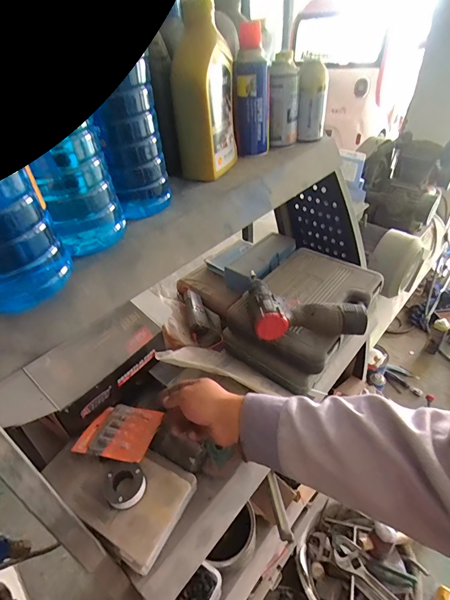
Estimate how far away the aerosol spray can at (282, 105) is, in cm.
60.7
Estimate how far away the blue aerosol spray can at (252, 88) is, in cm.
56.1
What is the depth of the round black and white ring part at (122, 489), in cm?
45.4
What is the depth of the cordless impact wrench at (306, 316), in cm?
63.2
